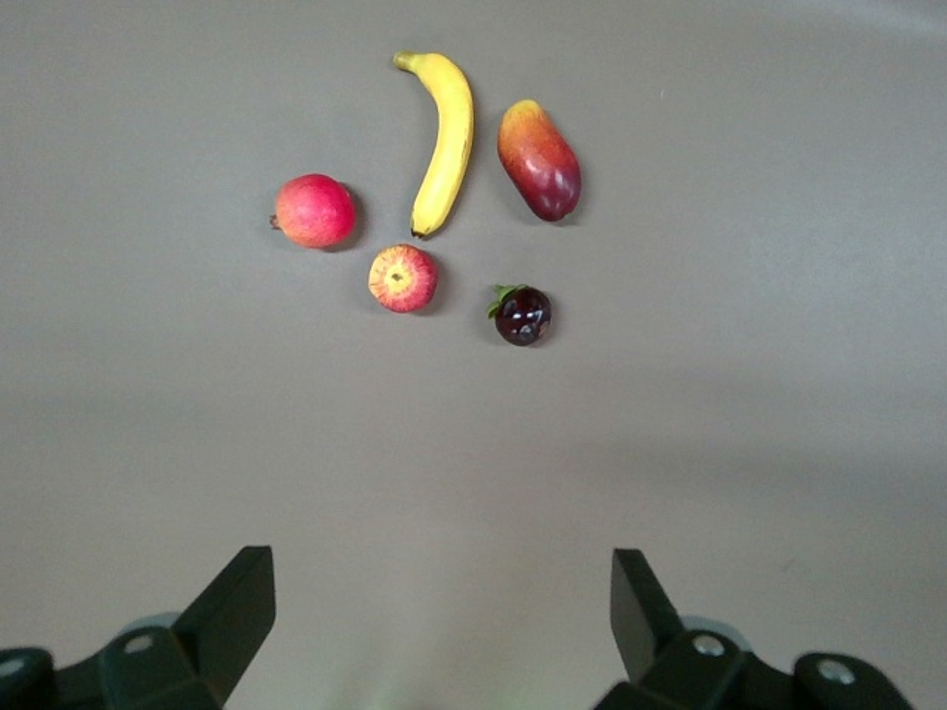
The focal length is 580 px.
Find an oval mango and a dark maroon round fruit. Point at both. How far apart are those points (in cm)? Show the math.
Oval mango: pixel (539, 159), depth ≈ 55.1 cm
Dark maroon round fruit: pixel (521, 315), depth ≈ 57.7 cm
Offset across the image ≈ 15.0 cm
Depth offset = 57.7 − 55.1 = 2.6 cm
Total distance = √(offset across the image² + depth offset²) = √(15.0² + 2.6²) = 15.2 cm
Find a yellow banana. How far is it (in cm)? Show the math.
Location: (447, 138)
Edge pixels: (430, 54), (447, 217)
Size in pixels = √((447 − 430)² + (217 − 54)²) = 164 px
Actual size ≈ 16.4 cm
Depth = focal length × actual size / size in pixels = 580 × 16.4 / 164 = 58.0 cm
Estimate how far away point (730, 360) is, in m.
0.611
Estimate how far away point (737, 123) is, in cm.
58.0
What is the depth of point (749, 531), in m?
0.633
